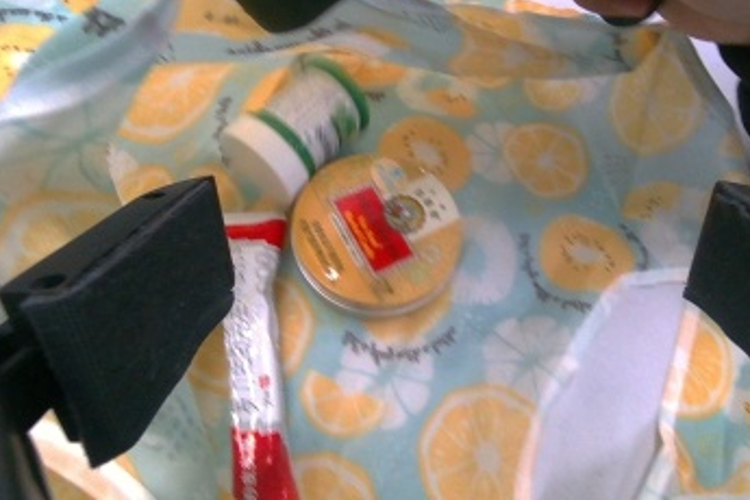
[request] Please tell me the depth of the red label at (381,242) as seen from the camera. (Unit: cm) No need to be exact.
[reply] Roughly 19 cm.
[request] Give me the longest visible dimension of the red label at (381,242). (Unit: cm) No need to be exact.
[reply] Roughly 3 cm.
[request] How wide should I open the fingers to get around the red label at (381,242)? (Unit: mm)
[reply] Roughly 15 mm.
